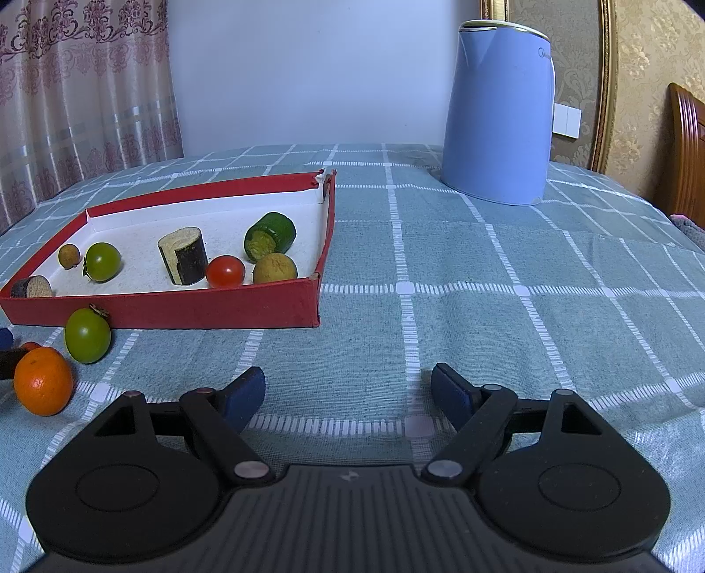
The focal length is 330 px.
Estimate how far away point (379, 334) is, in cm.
18.7
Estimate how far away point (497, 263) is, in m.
0.244
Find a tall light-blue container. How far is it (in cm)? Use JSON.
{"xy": [500, 110], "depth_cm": 30.2}
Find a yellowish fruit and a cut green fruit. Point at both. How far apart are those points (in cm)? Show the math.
Yellowish fruit: at (275, 267), depth ≈ 20.0 cm
Cut green fruit: at (272, 233), depth ≈ 23.0 cm
Difference in the image plane ≈ 2.8 cm
Depth difference = 23.0 − 20.0 = 3.0 cm
Distance = √(difference in the image plane² + depth difference²) = √(2.8² + 3.0²) = 4.1 cm
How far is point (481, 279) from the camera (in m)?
0.227
